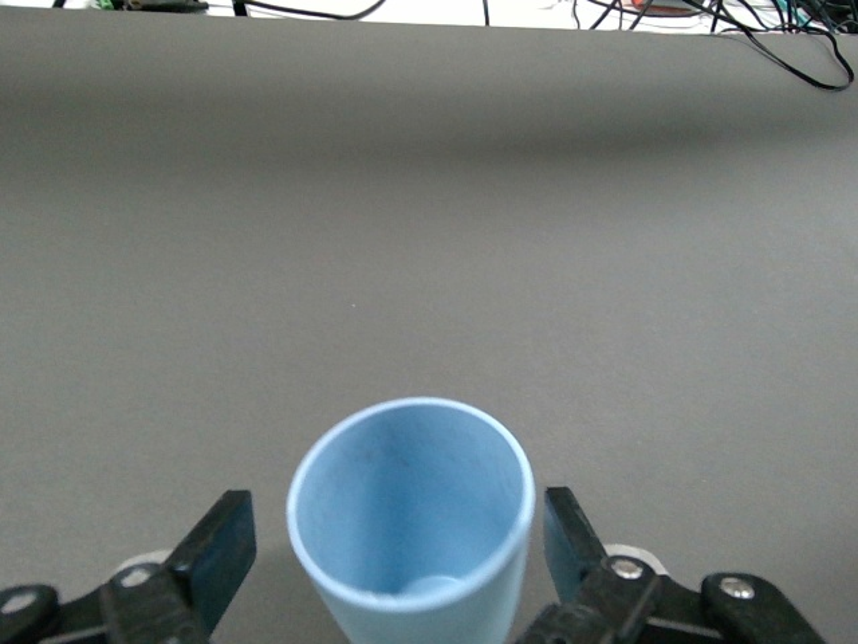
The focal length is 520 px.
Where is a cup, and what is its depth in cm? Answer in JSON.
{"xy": [409, 502], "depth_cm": 20.5}
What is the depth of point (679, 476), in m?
0.302
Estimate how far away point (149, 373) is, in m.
0.275
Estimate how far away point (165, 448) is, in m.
0.256
